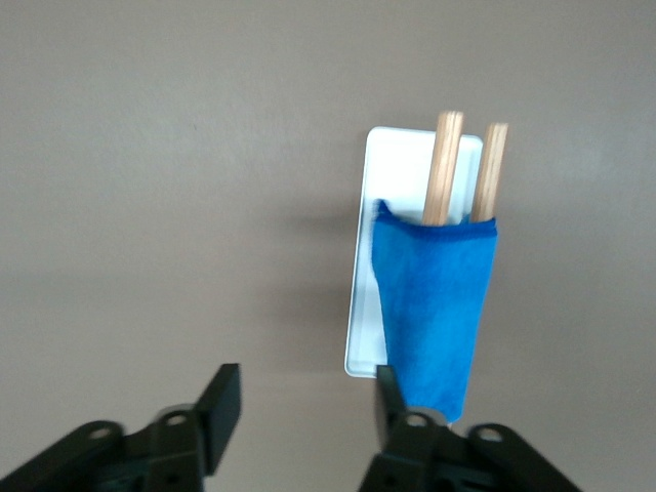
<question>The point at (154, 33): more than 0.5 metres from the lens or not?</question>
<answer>No.</answer>
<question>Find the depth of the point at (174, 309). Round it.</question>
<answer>Roughly 0.39 metres.</answer>
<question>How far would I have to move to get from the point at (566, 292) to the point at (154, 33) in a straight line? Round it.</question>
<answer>Roughly 0.46 metres.</answer>
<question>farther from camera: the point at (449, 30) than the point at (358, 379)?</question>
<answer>No.</answer>
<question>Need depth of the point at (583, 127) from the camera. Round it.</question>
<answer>Roughly 0.37 metres.</answer>
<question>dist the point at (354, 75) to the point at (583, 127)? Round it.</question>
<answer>Roughly 0.22 metres.</answer>
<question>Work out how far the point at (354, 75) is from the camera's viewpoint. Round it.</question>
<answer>Roughly 0.36 metres.</answer>
